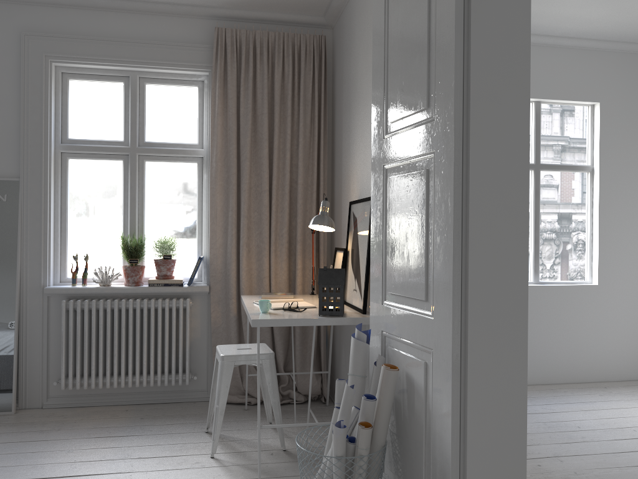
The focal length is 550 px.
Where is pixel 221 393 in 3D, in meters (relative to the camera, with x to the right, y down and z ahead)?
(-0.52, 0.84, 2.97)

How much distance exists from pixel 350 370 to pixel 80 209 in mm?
2511

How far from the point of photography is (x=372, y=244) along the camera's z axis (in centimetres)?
249

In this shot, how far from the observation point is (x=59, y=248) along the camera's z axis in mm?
3853

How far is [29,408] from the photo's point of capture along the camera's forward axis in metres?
3.72

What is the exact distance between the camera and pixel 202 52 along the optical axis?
3930mm

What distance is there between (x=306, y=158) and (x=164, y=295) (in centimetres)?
140

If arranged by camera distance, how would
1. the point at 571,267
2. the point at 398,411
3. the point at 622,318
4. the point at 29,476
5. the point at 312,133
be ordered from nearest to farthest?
the point at 398,411
the point at 29,476
the point at 312,133
the point at 622,318
the point at 571,267

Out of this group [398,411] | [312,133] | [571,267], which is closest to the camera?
[398,411]

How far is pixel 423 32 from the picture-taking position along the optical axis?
208 centimetres

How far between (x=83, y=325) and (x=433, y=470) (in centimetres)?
273

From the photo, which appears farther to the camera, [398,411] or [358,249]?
[358,249]

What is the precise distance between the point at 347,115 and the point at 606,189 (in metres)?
2.41

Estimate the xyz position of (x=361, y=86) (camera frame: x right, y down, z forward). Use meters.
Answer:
(0.25, -0.91, 3.31)

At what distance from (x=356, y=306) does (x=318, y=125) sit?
5.22 ft

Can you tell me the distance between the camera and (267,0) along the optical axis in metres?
3.78

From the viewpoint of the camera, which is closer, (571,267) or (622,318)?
(622,318)

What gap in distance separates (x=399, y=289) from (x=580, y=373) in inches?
120

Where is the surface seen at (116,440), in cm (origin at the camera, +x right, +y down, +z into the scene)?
(-116, 116, 317)

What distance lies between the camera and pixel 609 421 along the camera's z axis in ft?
11.7

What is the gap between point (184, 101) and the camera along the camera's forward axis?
159 inches

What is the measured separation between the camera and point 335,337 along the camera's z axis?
3954 millimetres

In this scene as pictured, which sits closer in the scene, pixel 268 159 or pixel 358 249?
pixel 358 249
